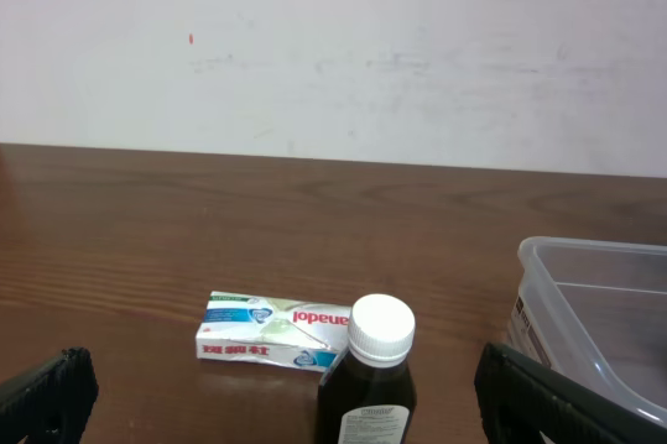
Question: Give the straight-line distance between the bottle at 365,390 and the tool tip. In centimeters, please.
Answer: About 11.6 centimeters.

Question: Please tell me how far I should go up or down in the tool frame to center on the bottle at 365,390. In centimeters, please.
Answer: 8.4 centimeters down.

